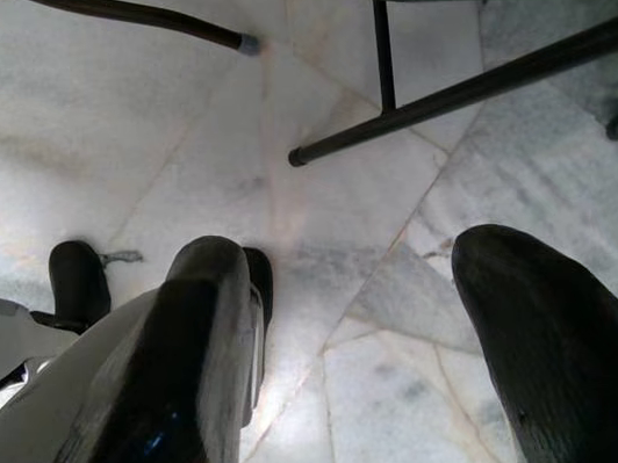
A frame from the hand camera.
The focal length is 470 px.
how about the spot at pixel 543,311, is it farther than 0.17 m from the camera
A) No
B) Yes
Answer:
A
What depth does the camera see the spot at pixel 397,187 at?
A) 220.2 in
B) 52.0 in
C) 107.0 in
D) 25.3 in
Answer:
D
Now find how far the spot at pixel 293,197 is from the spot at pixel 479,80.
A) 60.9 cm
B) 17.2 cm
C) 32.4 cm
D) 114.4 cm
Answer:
C
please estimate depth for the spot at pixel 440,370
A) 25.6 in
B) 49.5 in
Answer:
A
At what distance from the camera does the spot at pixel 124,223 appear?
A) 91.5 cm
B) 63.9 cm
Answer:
B
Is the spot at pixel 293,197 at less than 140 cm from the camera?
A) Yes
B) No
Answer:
A
